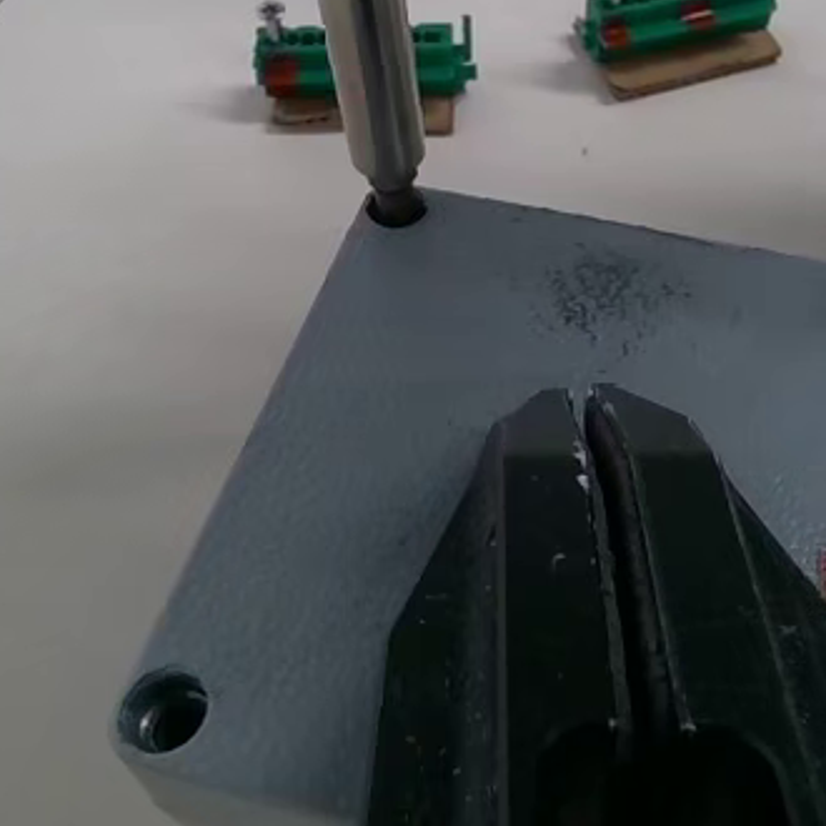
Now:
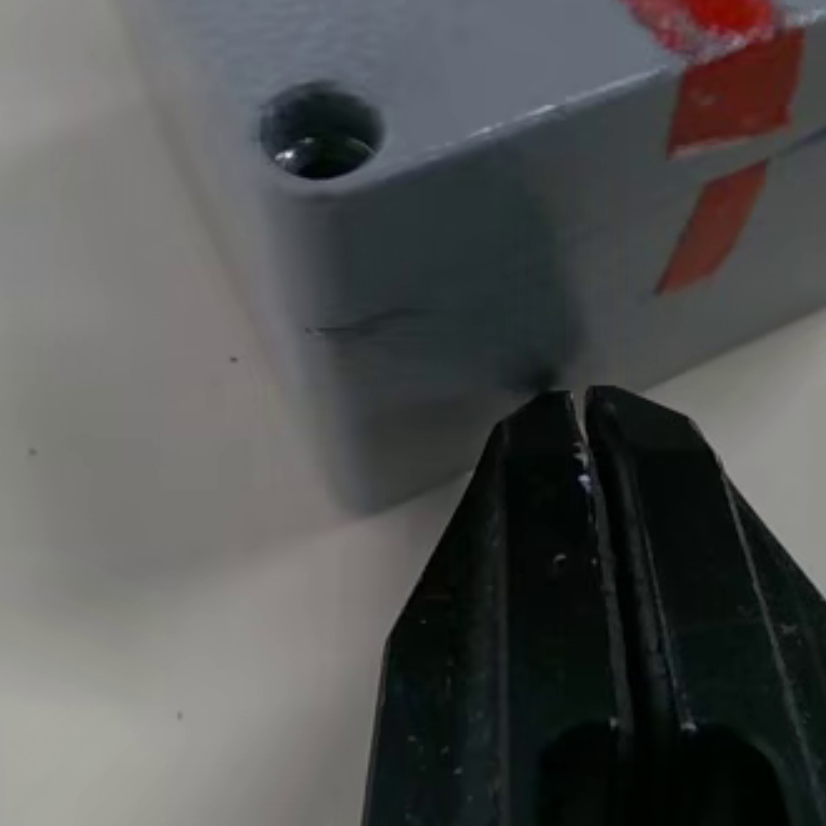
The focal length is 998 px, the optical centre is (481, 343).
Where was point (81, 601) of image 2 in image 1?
out of view
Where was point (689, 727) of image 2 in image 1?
on the gripper
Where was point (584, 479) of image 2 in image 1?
on the gripper
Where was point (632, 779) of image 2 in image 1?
on the gripper
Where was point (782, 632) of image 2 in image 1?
on the gripper
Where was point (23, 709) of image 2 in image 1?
out of view
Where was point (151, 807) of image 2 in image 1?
out of view
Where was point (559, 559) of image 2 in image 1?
on the gripper
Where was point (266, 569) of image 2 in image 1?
out of view
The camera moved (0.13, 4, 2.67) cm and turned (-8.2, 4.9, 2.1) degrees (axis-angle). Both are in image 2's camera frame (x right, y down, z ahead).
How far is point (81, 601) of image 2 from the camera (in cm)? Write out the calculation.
Same point in image 1: out of view, so can't triangulate
Estimated depth ≈ 10.0 cm
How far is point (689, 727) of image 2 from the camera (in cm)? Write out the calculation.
Same point in image 1: it moves with the camera, so can't triangulate
Estimated depth ≈ 5.7 cm
